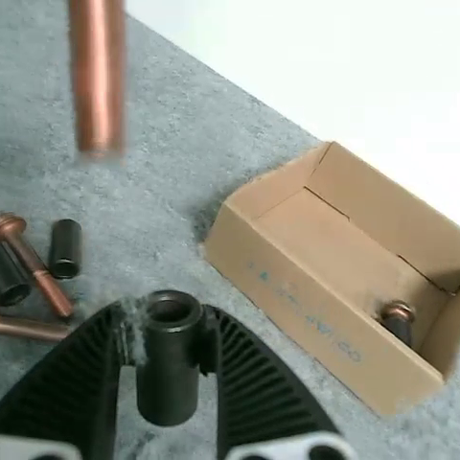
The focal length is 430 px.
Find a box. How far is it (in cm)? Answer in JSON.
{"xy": [322, 240], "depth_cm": 36.8}
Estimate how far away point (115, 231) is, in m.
0.294
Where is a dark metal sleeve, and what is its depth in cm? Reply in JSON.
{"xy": [7, 285], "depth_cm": 23.4}
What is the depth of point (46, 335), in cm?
22.3
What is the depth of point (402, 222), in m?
0.361
